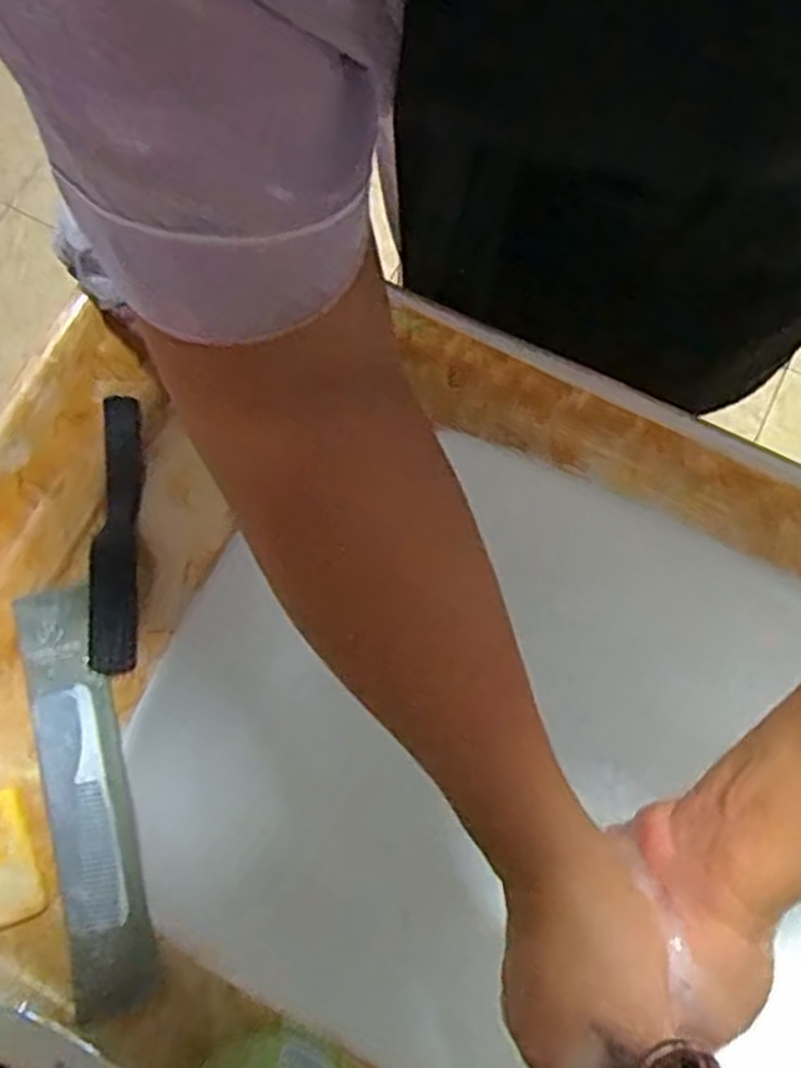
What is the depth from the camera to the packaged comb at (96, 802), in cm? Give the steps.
Edges: (55, 588), (122, 1011)
Physical size across the line of sight: about 22.0 cm
Apparent size = sqrt((122 - 55)^2 + (1011 - 588)^2) = 428 px
Focal length: about 850 px
Distance = focal length * physical size / apparent size = 850 * 22.0 / 428 = 43.7 cm
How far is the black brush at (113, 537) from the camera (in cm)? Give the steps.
Edges: (120, 396), (109, 678)
Physical size across the line of sight: about 15.7 cm
Apparent size = sqrt((120 - 109)^2 + (678 - 396)^2) = 282 px
Distance = focal length * physical size / apparent size = 850 * 15.7 / 282 = 47.3 cm
